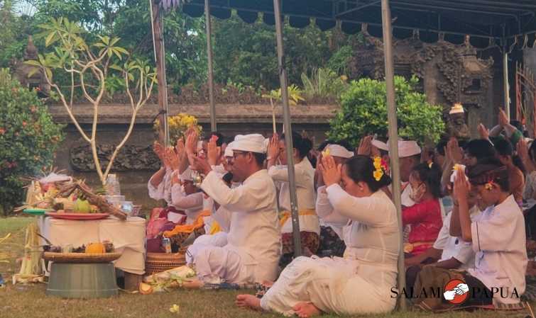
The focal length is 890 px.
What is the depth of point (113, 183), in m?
10.074
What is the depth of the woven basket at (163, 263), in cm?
821.9
